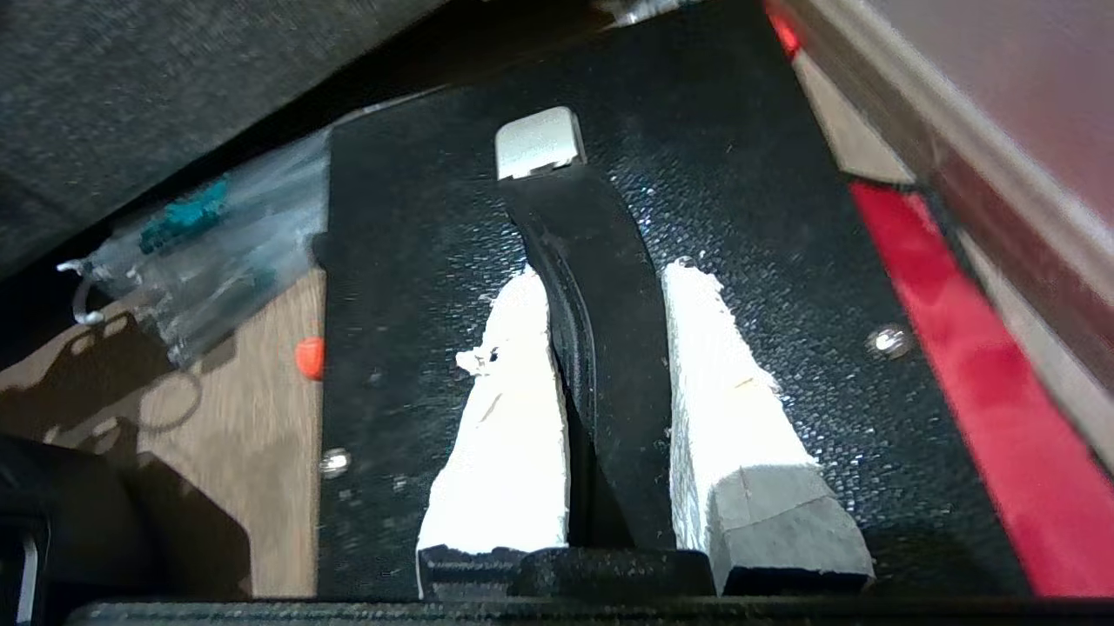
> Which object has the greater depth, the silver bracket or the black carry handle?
silver bracket
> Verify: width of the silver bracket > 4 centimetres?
no
